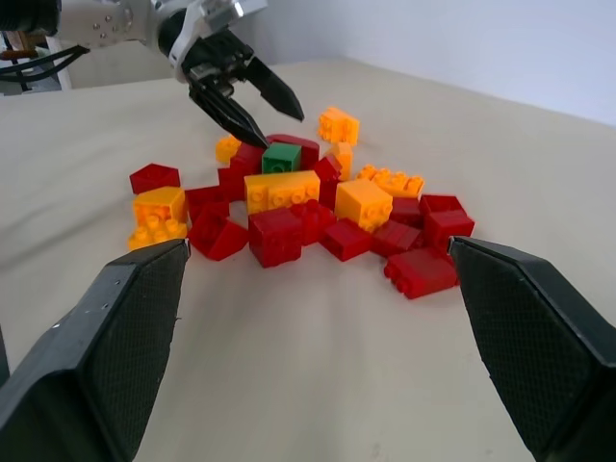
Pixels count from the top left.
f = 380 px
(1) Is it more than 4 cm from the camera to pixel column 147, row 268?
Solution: Yes.
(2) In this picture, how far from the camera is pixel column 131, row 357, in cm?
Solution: 6.7 cm.
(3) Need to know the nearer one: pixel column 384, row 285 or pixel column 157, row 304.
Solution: Pixel column 157, row 304.
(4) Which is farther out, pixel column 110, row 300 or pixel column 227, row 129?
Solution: Pixel column 227, row 129.
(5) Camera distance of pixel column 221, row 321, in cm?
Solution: 23.1 cm.
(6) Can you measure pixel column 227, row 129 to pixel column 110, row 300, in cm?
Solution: 28.4 cm.
